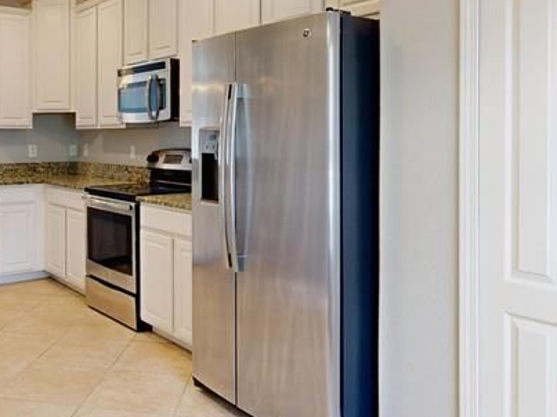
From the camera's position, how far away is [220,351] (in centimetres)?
289

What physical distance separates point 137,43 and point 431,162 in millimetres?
2677

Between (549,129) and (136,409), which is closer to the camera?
(549,129)

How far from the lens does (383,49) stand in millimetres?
2327

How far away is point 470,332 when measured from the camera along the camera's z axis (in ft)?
7.19

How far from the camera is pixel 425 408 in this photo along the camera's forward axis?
237 cm

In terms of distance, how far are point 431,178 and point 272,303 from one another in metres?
0.84

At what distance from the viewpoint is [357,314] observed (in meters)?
2.50

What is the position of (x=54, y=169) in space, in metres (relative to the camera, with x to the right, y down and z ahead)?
(-2.18, -0.38, 5.47)

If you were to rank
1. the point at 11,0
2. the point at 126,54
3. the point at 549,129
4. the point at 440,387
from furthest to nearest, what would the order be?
the point at 11,0 > the point at 126,54 > the point at 440,387 > the point at 549,129

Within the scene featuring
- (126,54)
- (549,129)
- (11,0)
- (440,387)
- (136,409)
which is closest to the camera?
(549,129)

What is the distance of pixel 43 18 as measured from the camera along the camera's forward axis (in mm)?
4845

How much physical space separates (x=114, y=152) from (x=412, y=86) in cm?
344

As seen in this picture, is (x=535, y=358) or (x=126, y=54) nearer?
(x=535, y=358)

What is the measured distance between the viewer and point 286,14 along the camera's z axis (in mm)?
2993

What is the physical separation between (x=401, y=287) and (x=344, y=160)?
511 mm

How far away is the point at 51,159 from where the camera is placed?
547 cm

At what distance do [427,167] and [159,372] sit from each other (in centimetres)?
190

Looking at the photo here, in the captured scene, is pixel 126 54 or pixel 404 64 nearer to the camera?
pixel 404 64

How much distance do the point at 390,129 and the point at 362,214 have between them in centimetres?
37

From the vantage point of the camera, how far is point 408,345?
2387mm

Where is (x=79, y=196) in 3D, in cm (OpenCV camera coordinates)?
(-157, -9, 448)

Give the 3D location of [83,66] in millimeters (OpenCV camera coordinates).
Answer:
(-1665, -1205, 4768)
